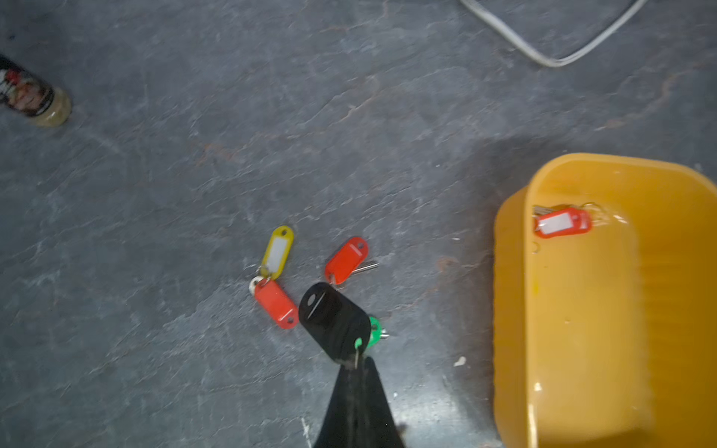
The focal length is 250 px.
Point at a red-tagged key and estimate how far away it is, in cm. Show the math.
Location: (267, 291)
Edge pixels: (254, 278), (295, 325)
Apparent size = √((295 - 254)² + (325 - 278)²) = 62 px
Physical size ≈ 5.4 cm
Distance from the camera = focal length · physical size / apparent size = 250 · 5.4 / 62 = 21.8 cm
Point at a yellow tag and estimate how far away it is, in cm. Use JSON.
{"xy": [282, 235], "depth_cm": 23.9}
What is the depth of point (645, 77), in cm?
28.3
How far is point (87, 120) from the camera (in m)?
0.255
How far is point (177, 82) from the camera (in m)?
0.265
